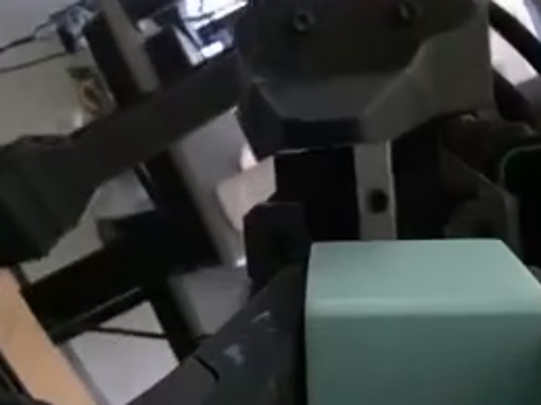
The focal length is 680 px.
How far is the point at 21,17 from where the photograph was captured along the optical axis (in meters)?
3.408

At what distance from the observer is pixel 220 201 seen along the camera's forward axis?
98.5cm

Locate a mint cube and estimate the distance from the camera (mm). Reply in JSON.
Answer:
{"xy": [420, 370], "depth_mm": 79}

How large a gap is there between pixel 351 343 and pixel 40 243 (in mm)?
478

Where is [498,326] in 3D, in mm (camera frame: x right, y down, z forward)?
(27, 15, 78)

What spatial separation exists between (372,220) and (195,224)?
2.555ft

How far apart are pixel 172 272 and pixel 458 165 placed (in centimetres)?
80.2

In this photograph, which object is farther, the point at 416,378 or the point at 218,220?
the point at 218,220

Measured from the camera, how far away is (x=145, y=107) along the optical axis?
0.546 meters

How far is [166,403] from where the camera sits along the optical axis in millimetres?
65

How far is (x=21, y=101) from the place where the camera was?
303.4cm

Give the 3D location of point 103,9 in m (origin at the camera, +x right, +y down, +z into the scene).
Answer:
(-0.239, -0.281, 1.005)

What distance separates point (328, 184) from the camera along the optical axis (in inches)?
6.85

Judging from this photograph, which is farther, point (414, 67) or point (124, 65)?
point (124, 65)

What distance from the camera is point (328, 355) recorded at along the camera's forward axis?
7.9 centimetres

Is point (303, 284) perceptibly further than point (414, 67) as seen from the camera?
No

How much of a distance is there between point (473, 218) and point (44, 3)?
3.945 metres

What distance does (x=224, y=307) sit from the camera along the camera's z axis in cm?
104.1
